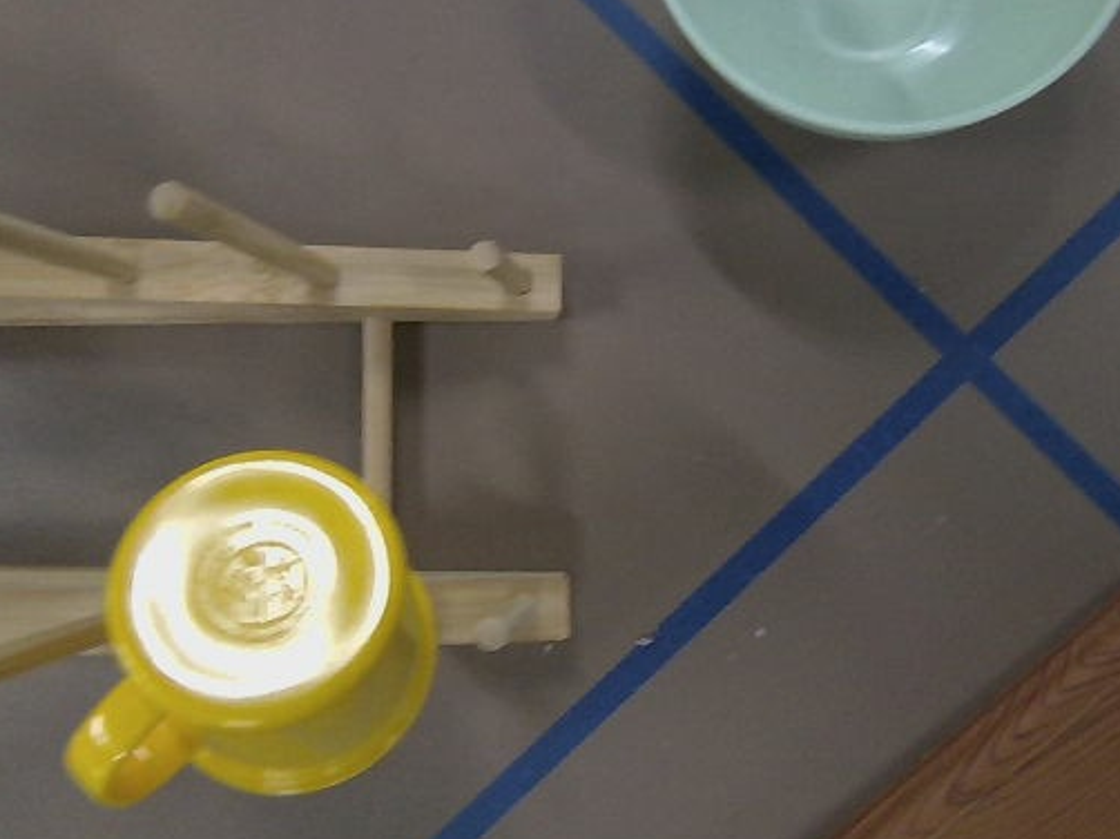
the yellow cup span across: 3.0 in
